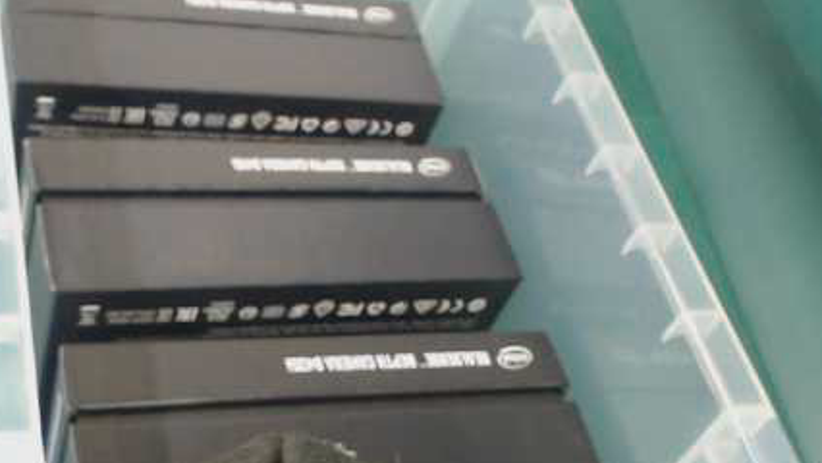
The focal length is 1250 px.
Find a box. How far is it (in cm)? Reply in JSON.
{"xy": [464, 413], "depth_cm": 34.0}
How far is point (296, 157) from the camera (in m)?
0.382
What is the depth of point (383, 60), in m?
0.420
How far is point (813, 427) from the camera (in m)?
0.517
